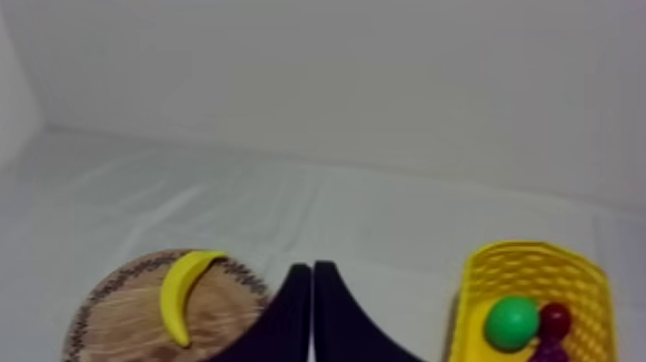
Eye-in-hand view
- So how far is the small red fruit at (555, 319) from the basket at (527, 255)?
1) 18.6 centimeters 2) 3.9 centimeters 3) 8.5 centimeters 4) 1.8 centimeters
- 3
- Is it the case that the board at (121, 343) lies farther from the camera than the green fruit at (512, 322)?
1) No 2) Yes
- 2
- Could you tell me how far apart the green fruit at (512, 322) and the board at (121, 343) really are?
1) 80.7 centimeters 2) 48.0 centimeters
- 2
